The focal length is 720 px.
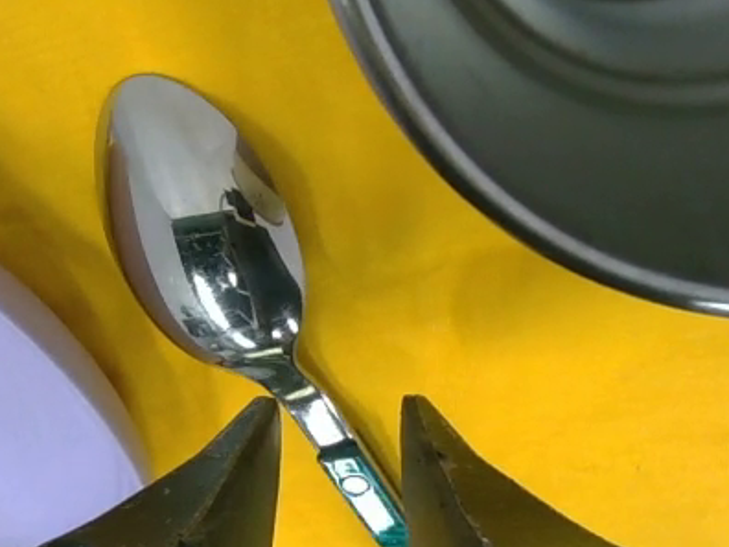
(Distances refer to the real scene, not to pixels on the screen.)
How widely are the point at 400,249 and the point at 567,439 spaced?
6.8 centimetres

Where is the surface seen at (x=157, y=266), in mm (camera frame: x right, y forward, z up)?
(-43, 151, 1)

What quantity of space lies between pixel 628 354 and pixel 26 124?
13.8 cm

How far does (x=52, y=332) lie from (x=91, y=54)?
0.191 feet

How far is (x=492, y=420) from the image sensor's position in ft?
0.583

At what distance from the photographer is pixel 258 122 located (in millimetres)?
142

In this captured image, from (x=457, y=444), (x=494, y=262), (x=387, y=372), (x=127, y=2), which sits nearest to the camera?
(x=457, y=444)

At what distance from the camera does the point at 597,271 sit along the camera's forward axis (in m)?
0.063

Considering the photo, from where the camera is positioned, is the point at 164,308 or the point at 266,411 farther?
the point at 164,308

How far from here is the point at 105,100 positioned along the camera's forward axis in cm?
14.3

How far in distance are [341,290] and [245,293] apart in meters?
0.023

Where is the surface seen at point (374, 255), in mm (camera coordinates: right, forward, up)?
(2, 155, 4)

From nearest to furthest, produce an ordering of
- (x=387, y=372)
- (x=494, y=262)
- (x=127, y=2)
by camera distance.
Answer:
1. (x=127, y=2)
2. (x=494, y=262)
3. (x=387, y=372)

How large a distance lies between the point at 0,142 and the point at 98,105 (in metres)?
0.025

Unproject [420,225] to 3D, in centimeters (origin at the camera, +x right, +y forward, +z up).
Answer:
(1.2, 15.0, 1.0)

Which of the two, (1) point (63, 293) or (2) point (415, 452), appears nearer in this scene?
(2) point (415, 452)

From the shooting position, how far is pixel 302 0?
0.128 metres

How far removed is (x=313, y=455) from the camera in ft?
0.629

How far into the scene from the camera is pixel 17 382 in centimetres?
18.2

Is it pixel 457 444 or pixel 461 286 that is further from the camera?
pixel 461 286

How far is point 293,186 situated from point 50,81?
52 mm

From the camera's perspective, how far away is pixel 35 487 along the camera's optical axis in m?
0.207

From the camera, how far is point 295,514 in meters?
0.207
